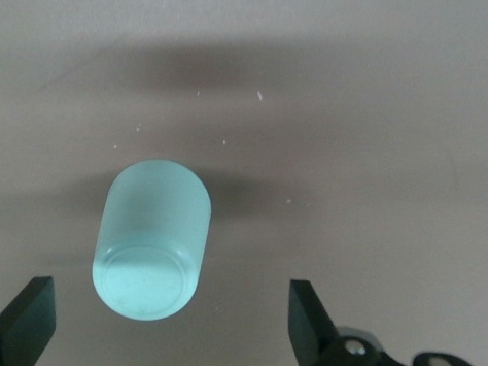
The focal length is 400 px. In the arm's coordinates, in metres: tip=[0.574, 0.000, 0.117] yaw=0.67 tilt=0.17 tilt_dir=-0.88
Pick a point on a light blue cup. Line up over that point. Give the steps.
Light blue cup: at (157, 211)
Spot straight below the gripper: (180, 228)
Offset right in the picture ≈ -0.013 m
Offset up in the picture ≈ 0.005 m
Picture right, in the arm's axes = (cos(yaw), sin(yaw)) = (cos(0.67), sin(0.67)) = (0.784, 0.621)
Picture up, in the arm's axes = (-sin(yaw), cos(yaw)) = (-0.621, 0.784)
Move = offset right · picture right + offset up · picture up = -0.013 · (0.784, 0.621) + 0.005 · (-0.621, 0.784) = (-0.013, -0.004) m
New position = tip + move = (0.574, 0.000) + (-0.013, -0.004) = (0.561, -0.004) m
Length of the move = √((-0.013)² + (-0.004)²) = 0.014 m
Lined up before moving (within 0.02 m)? 0.014 < 0.02, so yes
